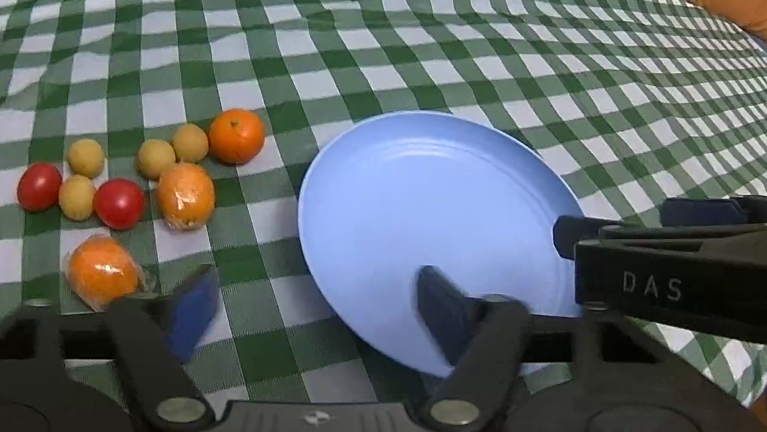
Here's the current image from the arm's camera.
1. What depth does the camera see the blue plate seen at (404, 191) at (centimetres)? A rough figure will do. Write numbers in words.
Thirty-one centimetres
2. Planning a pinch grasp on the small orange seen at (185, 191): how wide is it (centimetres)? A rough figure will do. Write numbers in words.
Four centimetres
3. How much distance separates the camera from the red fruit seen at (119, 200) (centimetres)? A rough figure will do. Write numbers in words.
Twenty-six centimetres
